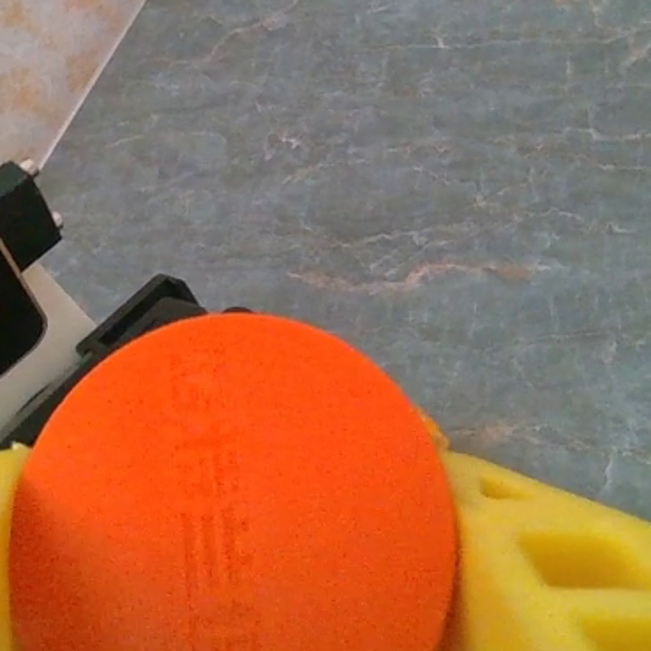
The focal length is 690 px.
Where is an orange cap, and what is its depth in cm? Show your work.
Location: (231, 494)
Edges: (18, 487), (447, 487)
Size in pixels = 447 − 18 = 429 px
Physical size ≈ 4.8 cm
Depth = focal length × physical size ÷ size in pixels = 690 × 4.8 ÷ 429 = 7.7 cm
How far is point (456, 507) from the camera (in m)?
0.07
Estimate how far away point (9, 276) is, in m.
0.14
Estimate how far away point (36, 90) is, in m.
0.81
